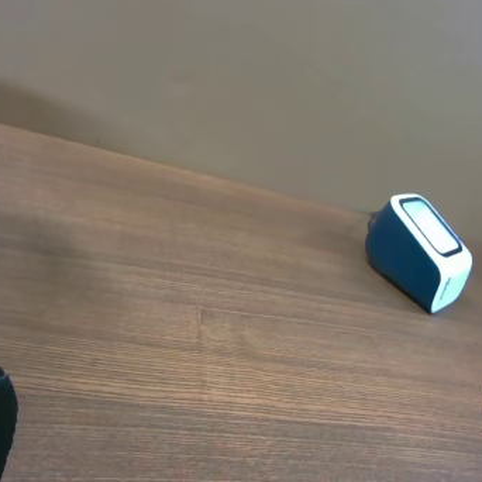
What is the separation between the fingertips and the scanner? Reply in plain English.
The scanner is 44.2 centimeters away.

